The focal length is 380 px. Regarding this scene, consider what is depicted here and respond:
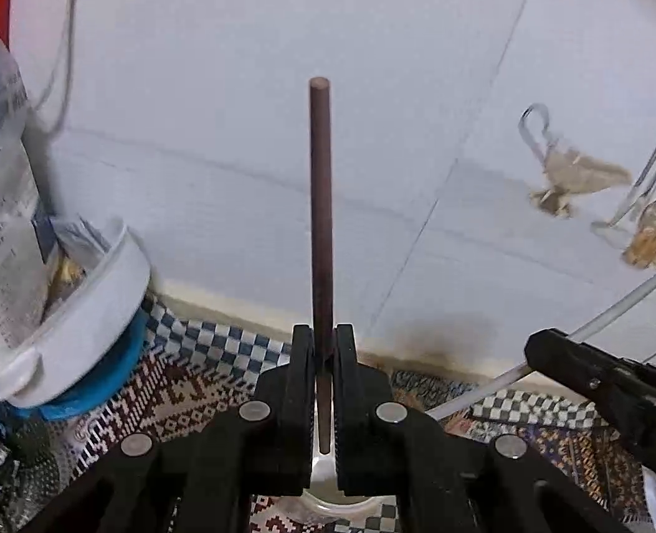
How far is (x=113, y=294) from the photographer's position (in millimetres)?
229

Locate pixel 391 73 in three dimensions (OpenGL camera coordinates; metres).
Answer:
(0.044, 0.131, -0.234)

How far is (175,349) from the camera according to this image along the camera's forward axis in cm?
37.8

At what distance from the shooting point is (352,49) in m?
0.226

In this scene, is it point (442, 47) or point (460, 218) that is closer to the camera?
point (442, 47)

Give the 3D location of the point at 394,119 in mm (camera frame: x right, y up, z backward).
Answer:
(48, 104, -256)

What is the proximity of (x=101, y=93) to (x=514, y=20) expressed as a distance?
12.71 inches

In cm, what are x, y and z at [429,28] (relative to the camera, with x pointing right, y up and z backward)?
(6.7, 15.5, -21.0)

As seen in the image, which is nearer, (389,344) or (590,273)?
(590,273)

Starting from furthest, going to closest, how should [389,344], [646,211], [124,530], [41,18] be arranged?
[389,344], [646,211], [41,18], [124,530]

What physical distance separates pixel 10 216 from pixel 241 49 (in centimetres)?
20.7

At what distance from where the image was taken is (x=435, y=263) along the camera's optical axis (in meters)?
0.337

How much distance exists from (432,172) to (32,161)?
0.394 metres

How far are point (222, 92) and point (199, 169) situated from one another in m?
0.071

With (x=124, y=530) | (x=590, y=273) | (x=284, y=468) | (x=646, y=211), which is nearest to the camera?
(x=124, y=530)

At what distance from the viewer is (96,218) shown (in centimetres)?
34.3

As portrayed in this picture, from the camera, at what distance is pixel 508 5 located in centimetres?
18.9

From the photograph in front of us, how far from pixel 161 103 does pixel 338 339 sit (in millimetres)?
250

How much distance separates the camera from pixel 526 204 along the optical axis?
28.7 cm

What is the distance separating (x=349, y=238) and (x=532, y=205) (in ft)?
0.532

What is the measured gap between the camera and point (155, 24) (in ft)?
0.715

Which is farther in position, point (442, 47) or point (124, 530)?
point (442, 47)

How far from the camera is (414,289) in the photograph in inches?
14.15
